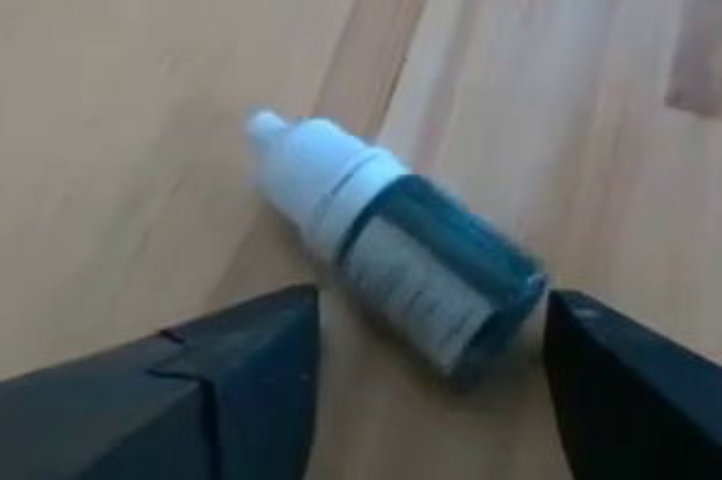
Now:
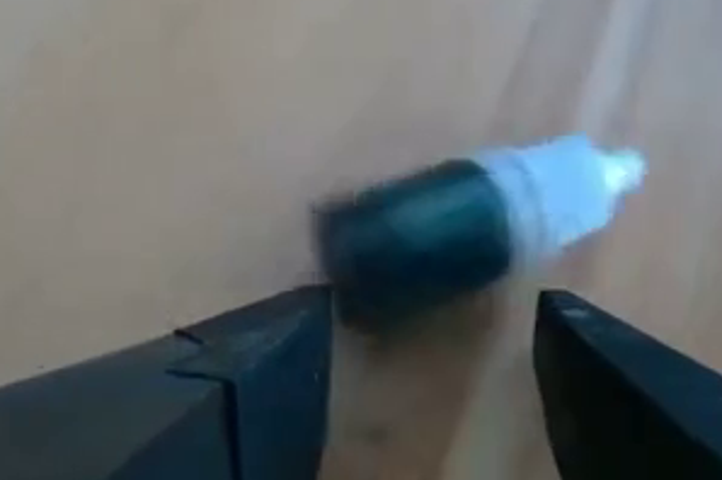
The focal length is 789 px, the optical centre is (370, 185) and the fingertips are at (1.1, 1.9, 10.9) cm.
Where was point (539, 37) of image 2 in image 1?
[366, 10]
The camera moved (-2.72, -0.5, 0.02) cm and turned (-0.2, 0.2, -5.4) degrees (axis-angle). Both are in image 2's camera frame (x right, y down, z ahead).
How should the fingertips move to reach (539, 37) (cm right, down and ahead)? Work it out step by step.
In image 1: (366, 10)
Lens distortion: small
With the camera's turn undone = (366, 10) rotated by (0.2, -0.2, 5.4) degrees = (380, 7)
Shift in x = 380 - 539 = -159 px
Pixels from centre = 380 - 370 = 10 px
Depth = (focal length × move right - pixels from centre × move ahead) / shift = (789 × (-2.72) - 10 × 0.02) / (-159) = (-2146.08 - 0.2) / (-159) = -2146.28 / (-159) = 13.5 cm
Right of the camera = (x - centre x) × depth / focal length = (539 - 370) × 13.5 / 789 = 2.9 cm
Down from the camera = (y - centre y) × depth / focal length = (37 - 185) × 13.5 / 789 = -2.5 cm
From the fingertips = (right, down, depth) - fingertips = (2.9, -2.5, 13.5) - (1.1, 1.9, 10.9) = (1.8, -4.4, 2.6) cm
Would the fingertips close on that exact spot? no
